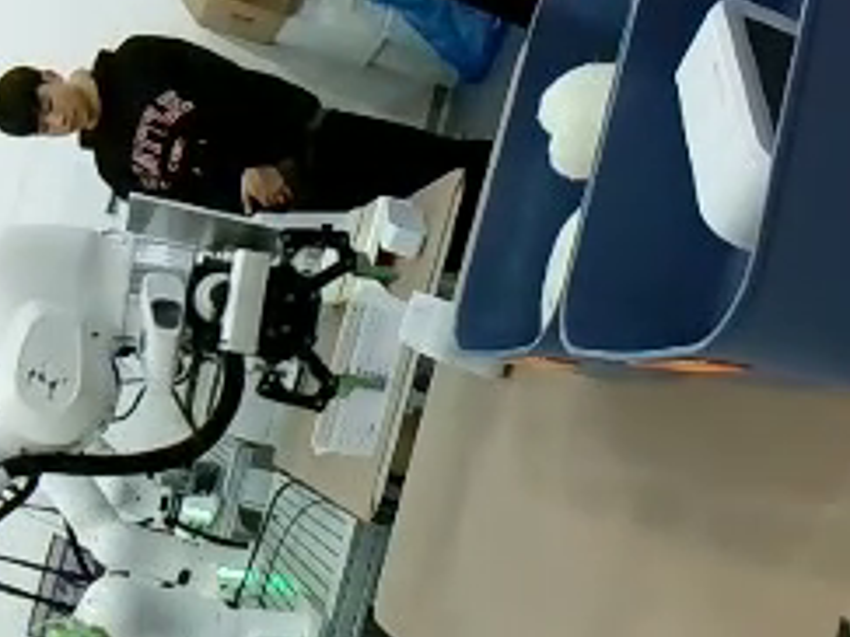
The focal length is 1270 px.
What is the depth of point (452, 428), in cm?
112.8
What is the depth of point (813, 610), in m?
0.521
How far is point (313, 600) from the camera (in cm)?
223.6
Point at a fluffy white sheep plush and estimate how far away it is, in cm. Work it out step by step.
Position in the image: (568, 106)
Opposite edges: (557, 173), (582, 67)
Size in the image = √((582 - 557)² + (173 - 67)²) = 109 px
Actual size ≈ 6.3 cm
Depth = focal length · actual size / size in the image = 1270 · 6.3 / 109 = 73.4 cm
